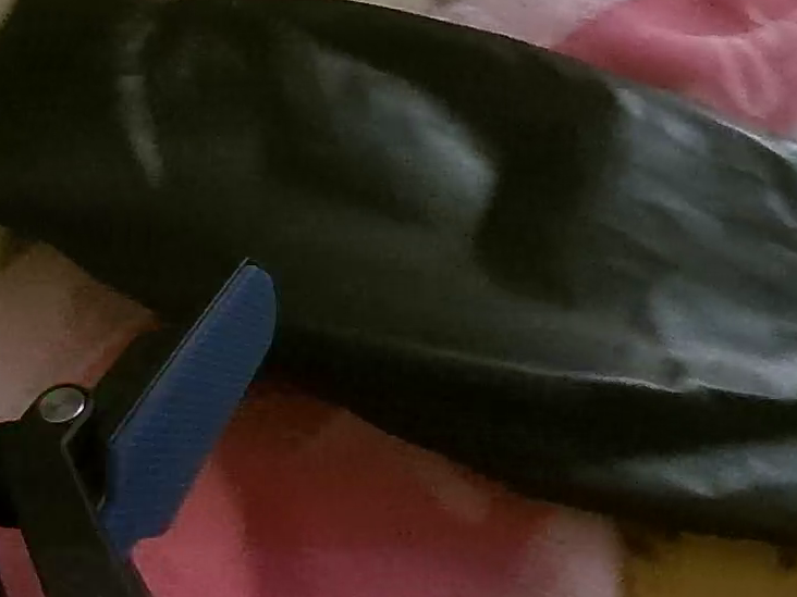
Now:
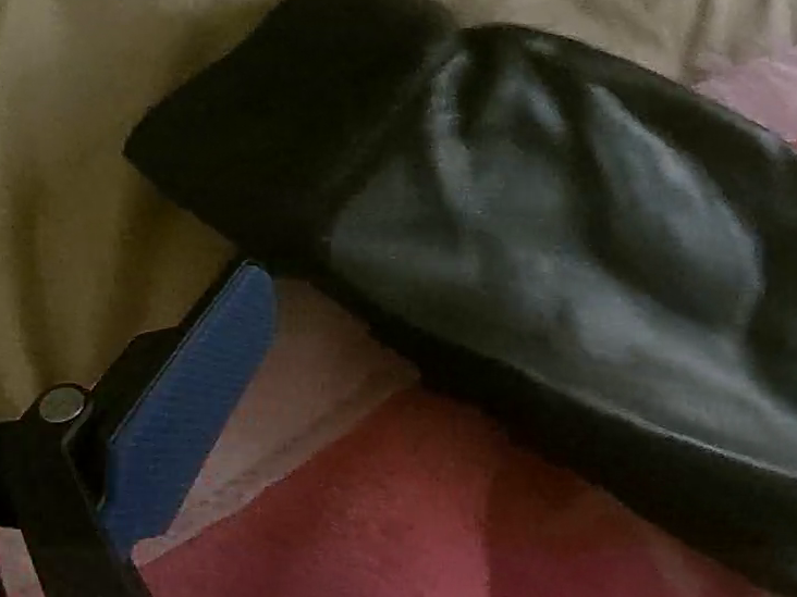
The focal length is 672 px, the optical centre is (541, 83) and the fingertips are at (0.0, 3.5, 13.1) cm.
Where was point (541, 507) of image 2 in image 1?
[286, 436]
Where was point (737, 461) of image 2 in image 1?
[493, 367]
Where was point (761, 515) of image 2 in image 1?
[540, 425]
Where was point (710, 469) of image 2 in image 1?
[469, 380]
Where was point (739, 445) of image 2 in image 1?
[491, 350]
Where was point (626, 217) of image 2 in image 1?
[333, 143]
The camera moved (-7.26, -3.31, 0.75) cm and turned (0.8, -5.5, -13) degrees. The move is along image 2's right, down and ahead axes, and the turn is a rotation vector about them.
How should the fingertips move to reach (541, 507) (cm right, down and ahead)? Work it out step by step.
Match in image 1: (286, 436)
Lens distortion: too large to triangulate
Estimated depth ≈ 14.5 cm
Right of the camera ≈ 0.0 cm
Down from the camera ≈ 10.7 cm
From the fingertips = (right, down, depth) - fingertips = (0.0, 10.7, 14.5) - (0.0, 3.5, 13.1) = (0.0, 7.2, 1.4) cm
Between the fingers? no
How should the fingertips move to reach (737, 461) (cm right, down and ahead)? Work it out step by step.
Match in image 1: (493, 367)
Lens distortion: too large to triangulate
Estimated depth ≈ 15.2 cm
Right of the camera ≈ 5.2 cm
Down from the camera ≈ 10.0 cm
From the fingertips = (right, down, depth) - fingertips = (5.2, 10.0, 15.2) - (0.0, 3.5, 13.1) = (5.2, 6.5, 2.1) cm
Between the fingers? no
